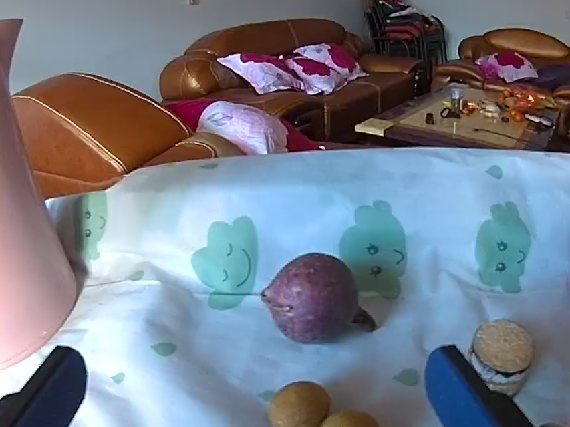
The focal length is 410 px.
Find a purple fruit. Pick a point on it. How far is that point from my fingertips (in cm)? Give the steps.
Where the fingertips would meet: pixel (253, 339), depth ≈ 13.1 cm
Purple fruit: pixel (312, 299), depth ≈ 19.5 cm
Ahead = object depth − fingertip depth = 19.5 − 13.1 = 6.4 cm
Right of the fingertips ≈ 2.8 cm
Down from the fingertips ≈ -0.3 cm
Distance = √(ahead² + right² + down²) = √(6.4² + 2.8² + (-0.3)²) = 7.0 cm
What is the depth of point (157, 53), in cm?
238.4
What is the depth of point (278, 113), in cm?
195.7
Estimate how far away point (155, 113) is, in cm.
109.4
